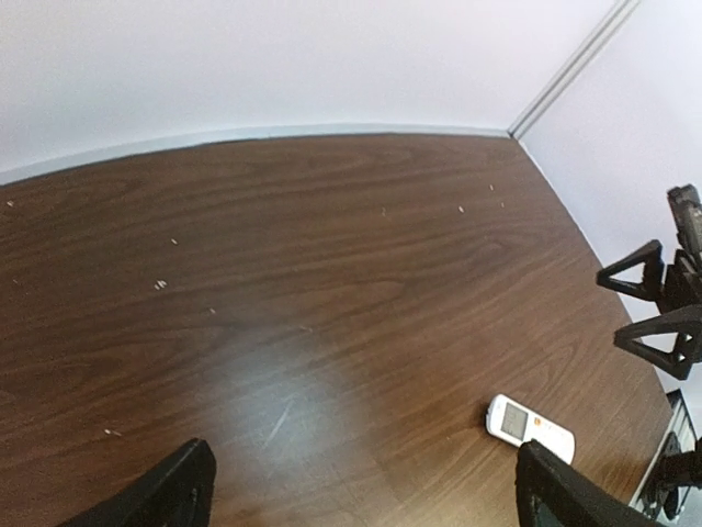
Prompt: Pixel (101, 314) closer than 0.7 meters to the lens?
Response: Yes.

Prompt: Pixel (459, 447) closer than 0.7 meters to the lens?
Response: Yes.

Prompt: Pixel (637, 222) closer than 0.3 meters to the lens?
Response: No.

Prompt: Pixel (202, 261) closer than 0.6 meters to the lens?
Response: Yes.

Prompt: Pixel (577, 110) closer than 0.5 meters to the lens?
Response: No.

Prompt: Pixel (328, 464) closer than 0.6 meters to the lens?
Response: Yes.

